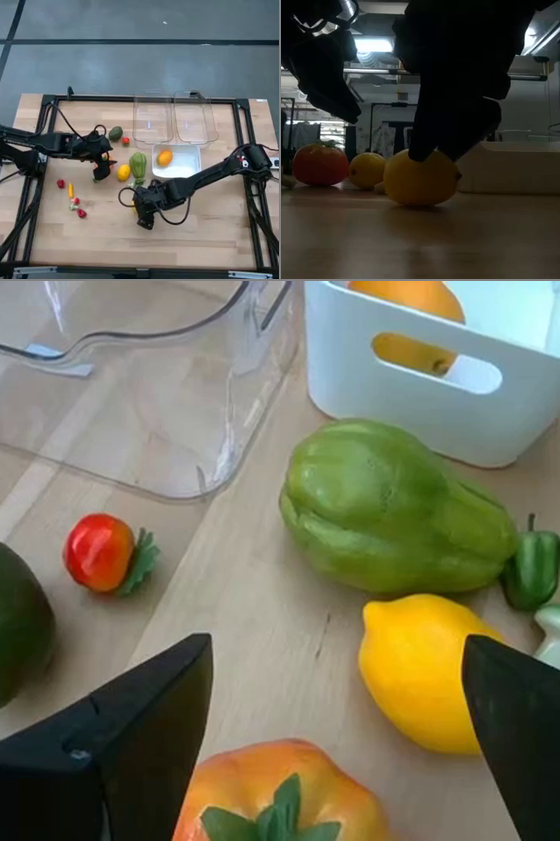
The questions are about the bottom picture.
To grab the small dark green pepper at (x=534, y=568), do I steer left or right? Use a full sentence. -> Relative to the end effector, the small dark green pepper at (x=534, y=568) falls on the right.
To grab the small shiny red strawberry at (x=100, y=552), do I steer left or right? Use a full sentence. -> Relative to the end effector, the small shiny red strawberry at (x=100, y=552) falls on the left.
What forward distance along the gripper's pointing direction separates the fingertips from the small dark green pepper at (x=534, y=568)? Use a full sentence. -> In the gripper's forward direction, the gap from the tips to the small dark green pepper at (x=534, y=568) measures 4.3in.
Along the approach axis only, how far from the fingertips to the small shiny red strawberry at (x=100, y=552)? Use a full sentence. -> For the fingertips to be even with the small shiny red strawberry at (x=100, y=552), the arm must advance 3.9in.
